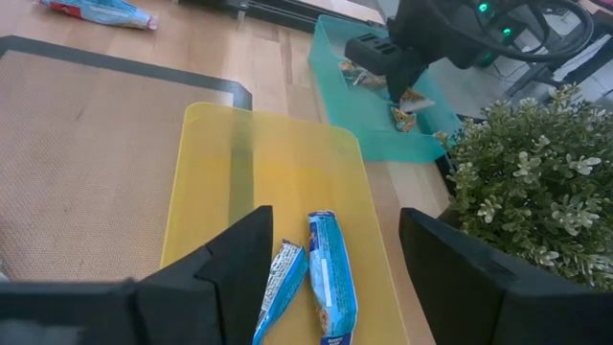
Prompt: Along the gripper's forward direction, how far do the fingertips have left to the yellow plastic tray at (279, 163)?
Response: 27 cm.

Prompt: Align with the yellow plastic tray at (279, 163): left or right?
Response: Left.

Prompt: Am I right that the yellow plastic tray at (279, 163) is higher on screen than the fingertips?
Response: Yes.

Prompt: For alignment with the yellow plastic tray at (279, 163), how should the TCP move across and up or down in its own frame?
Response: 4 cm to the left, 7 cm down.

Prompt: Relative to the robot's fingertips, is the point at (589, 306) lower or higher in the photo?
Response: Lower.

